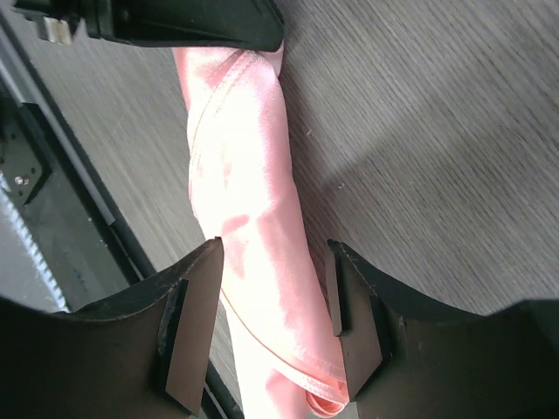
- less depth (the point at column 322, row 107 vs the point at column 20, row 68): the point at column 322, row 107
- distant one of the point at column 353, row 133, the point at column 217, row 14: the point at column 353, row 133
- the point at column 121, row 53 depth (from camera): 24.6cm
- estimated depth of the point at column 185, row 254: 25.7cm
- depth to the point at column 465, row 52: 14.7cm
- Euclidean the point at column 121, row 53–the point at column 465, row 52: 22.4cm
